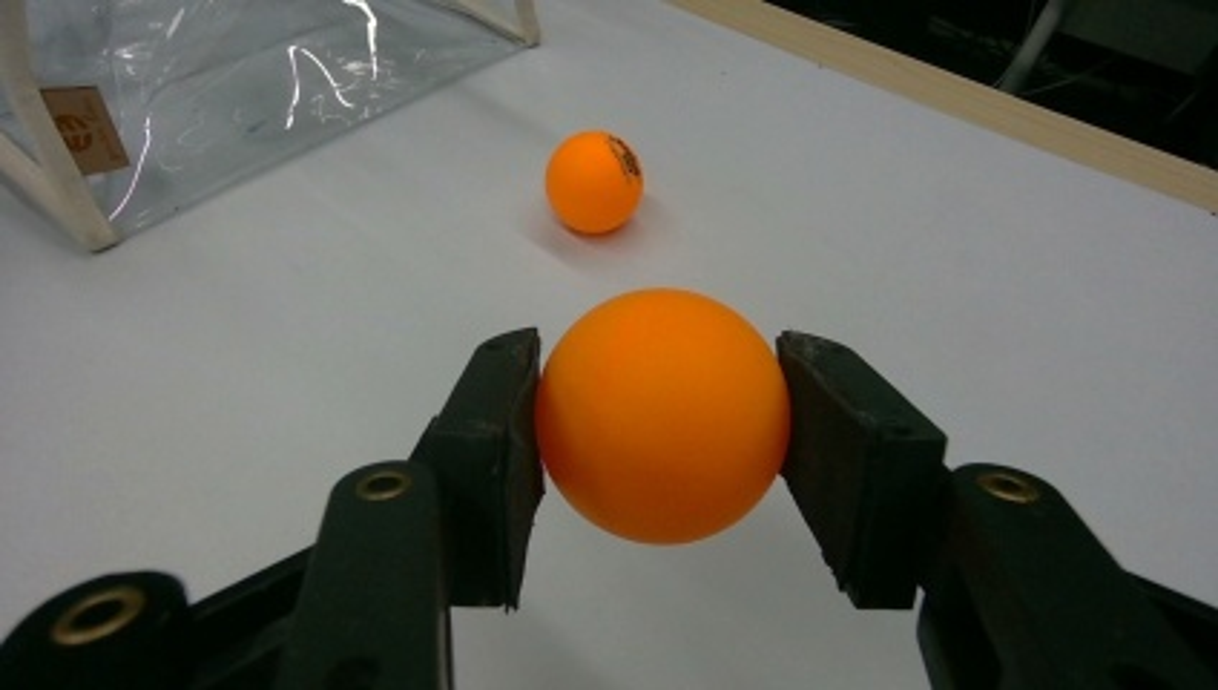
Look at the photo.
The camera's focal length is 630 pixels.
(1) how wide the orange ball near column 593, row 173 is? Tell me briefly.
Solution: 1.5 inches, roughly.
